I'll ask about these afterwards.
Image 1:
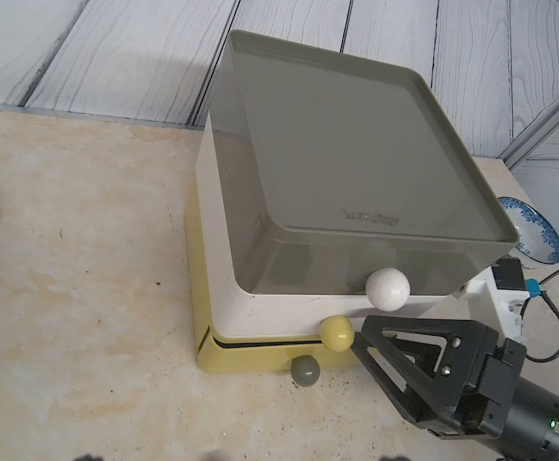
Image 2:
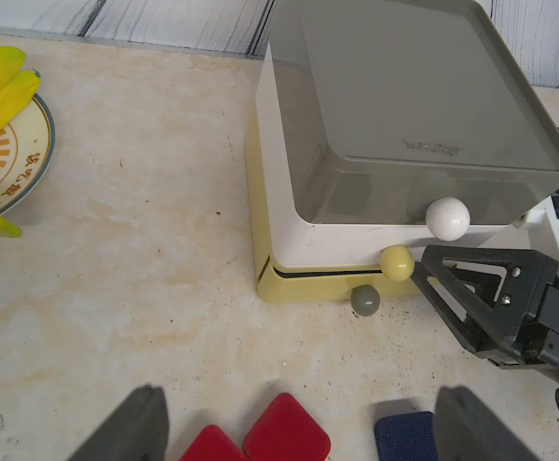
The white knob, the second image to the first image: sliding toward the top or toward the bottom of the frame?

toward the bottom

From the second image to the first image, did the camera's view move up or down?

up

